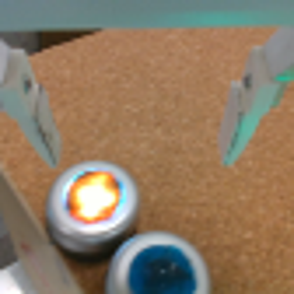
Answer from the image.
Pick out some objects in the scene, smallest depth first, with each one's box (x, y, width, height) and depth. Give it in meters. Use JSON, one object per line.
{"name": "silver round push light", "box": [105, 231, 105, 63], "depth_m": 0.233}
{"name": "silver round push light", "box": [46, 161, 94, 95], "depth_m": 0.250}
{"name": "wooden board", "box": [0, 28, 294, 266], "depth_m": 0.379}

